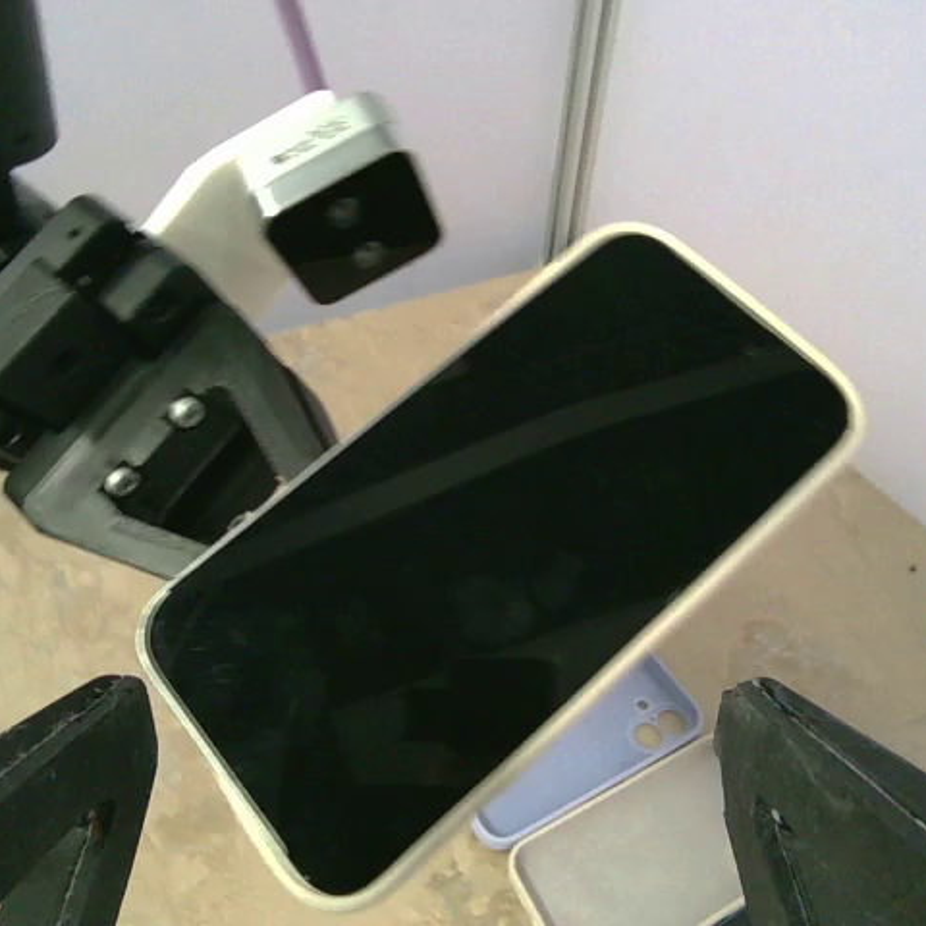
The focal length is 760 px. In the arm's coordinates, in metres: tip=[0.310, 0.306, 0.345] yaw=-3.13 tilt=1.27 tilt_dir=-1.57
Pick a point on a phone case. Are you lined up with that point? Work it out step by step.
Phone case: pixel (645, 718)
Spot straight below the gripper: (425, 867)
Error right in the image ≈ 0.132 m
Error up in the image ≈ 0.172 m
Image right, in the arm's axes = (cos(yaw), sin(yaw)) = (cos(-3.13), sin(-3.13)) = (-1.000, -0.012)
Image up, in the arm's axes = (-sin(yaw), cos(yaw)) = (0.012, -1.000)
Move = error right × image right + error up × image up = 0.132 × (-1.000, -0.012) + 0.172 × (0.012, -1.000) = (-0.130, -0.174) m
Target = tip + move = (0.310, 0.306) + (-0.130, -0.174) = (0.180, 0.132) m
Distance to move = √((-0.130)² + (-0.174)²) = 0.217 m
Lined up (within 0.02 m)? 0.217 ≥ 0.02, so no
